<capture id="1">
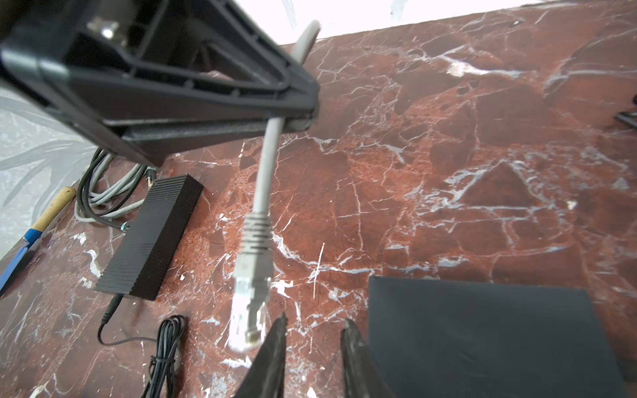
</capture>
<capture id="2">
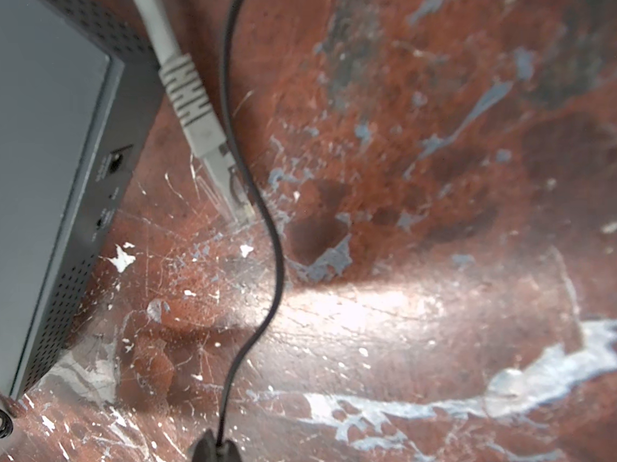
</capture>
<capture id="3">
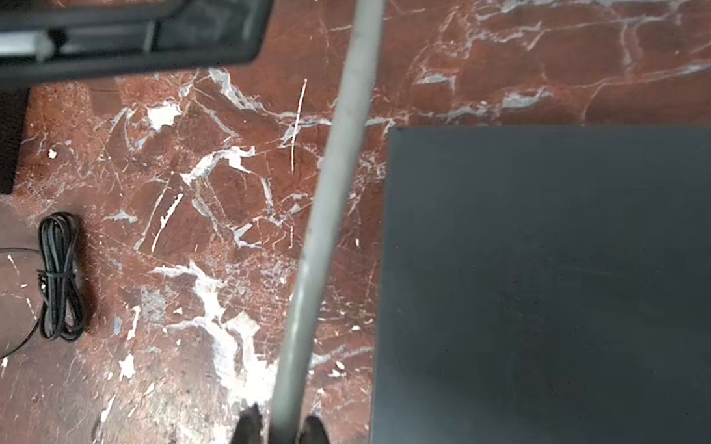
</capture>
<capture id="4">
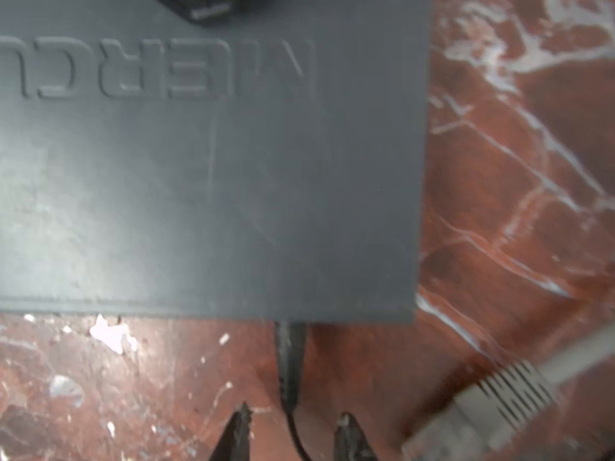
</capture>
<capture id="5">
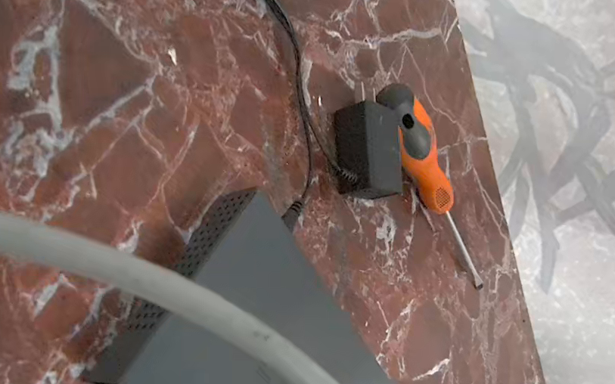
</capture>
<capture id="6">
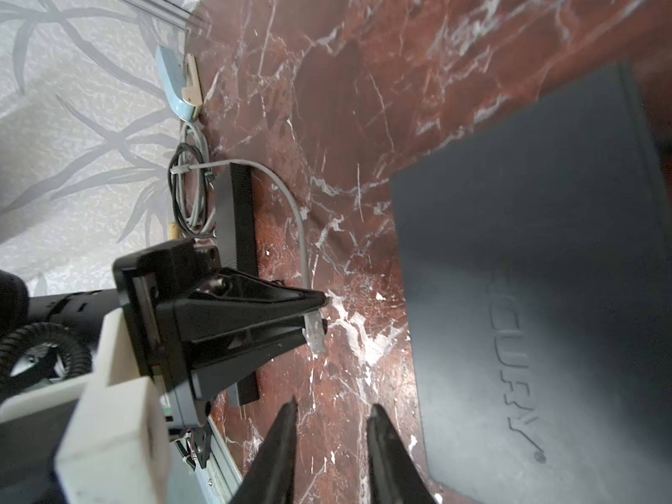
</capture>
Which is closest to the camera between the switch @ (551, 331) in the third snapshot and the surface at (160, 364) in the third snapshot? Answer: The closer one is the switch @ (551, 331) in the third snapshot.
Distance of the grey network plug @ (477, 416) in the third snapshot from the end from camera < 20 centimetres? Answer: yes
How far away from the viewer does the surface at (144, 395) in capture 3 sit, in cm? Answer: Close to 20.7 centimetres.
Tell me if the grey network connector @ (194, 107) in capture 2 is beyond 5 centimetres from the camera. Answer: yes
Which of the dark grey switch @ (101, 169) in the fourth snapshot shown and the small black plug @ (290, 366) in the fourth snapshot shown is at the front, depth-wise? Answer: That's the dark grey switch.
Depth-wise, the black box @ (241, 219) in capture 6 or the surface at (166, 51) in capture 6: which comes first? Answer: It's the black box @ (241, 219) in capture 6.
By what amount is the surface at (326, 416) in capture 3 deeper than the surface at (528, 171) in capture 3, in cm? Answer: by 2.6 centimetres
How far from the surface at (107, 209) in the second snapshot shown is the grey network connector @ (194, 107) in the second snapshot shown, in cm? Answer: It comes to 5.0 centimetres.
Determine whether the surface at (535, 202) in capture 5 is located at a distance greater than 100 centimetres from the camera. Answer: no
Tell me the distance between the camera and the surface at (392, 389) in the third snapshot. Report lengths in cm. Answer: 16.6 centimetres.
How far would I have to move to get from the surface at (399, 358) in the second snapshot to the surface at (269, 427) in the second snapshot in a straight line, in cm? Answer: ~6.0 centimetres
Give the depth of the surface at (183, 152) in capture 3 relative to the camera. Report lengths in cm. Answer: It's about 21.9 centimetres away.
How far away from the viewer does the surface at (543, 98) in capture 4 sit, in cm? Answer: Depth: 10.2 centimetres.
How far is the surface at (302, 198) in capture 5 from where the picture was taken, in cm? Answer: The depth is 26.7 centimetres.
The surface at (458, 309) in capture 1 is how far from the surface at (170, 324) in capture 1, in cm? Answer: It comes to 22.2 centimetres.
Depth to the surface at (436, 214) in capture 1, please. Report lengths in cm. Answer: Roughly 17.5 centimetres from the viewpoint.
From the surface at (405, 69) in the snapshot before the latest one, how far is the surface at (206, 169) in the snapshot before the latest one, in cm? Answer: ~21.6 centimetres
